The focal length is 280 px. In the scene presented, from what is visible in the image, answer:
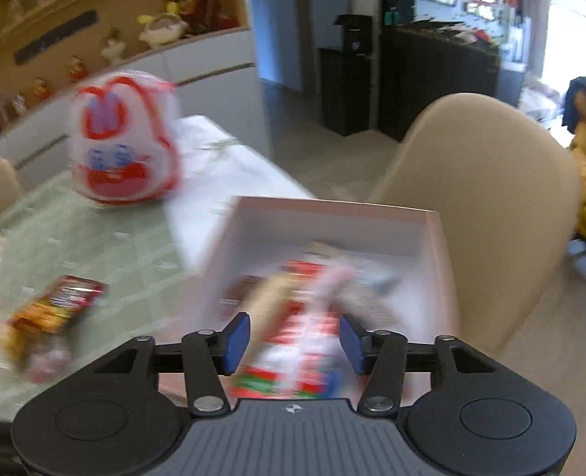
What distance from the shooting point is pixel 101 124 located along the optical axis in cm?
31.2

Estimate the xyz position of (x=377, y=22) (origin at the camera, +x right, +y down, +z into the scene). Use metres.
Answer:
(0.611, -1.577, 1.598)

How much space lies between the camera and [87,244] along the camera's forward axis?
35.3 centimetres

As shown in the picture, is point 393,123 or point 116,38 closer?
point 116,38

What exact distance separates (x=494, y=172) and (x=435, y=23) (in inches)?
69.71

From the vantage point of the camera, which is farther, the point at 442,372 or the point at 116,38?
the point at 116,38

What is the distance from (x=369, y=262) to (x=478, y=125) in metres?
0.367

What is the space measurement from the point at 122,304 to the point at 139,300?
2.3cm

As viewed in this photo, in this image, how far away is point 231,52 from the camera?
113.2cm

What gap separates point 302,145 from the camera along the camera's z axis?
2087mm

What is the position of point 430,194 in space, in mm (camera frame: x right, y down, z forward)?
(269, -87, 518)

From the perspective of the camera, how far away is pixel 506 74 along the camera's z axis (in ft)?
3.683

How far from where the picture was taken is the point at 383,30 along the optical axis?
161.2 centimetres

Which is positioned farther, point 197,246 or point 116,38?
point 116,38

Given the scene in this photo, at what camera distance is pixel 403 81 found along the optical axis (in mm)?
1739

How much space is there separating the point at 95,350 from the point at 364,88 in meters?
2.274

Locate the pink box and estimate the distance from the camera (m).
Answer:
(440,253), 0.212 m

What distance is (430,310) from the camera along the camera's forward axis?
216 millimetres
